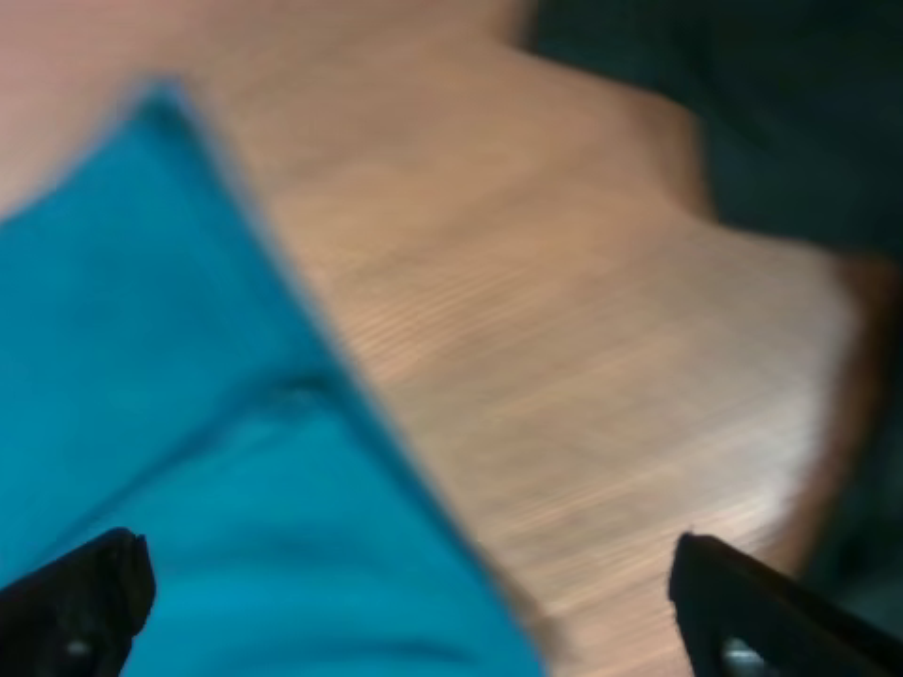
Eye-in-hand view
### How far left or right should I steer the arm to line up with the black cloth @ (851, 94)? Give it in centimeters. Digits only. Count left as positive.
-16.0

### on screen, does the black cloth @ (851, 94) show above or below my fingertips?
above

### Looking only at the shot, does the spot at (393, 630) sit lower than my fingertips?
yes

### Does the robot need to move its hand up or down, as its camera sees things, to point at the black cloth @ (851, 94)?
up

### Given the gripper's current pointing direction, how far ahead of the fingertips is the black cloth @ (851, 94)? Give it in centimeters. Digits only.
16.9

